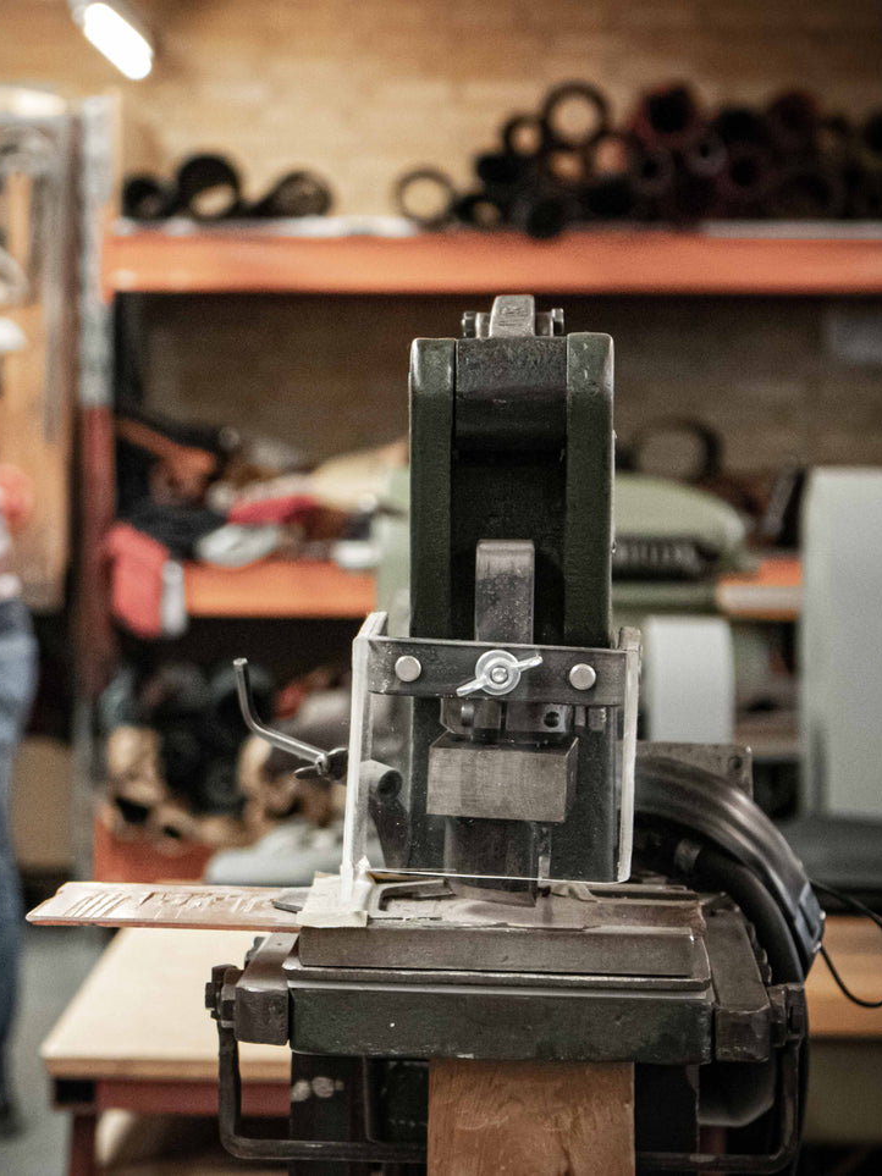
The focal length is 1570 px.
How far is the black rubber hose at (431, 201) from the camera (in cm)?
483.2
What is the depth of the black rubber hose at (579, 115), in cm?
471.5
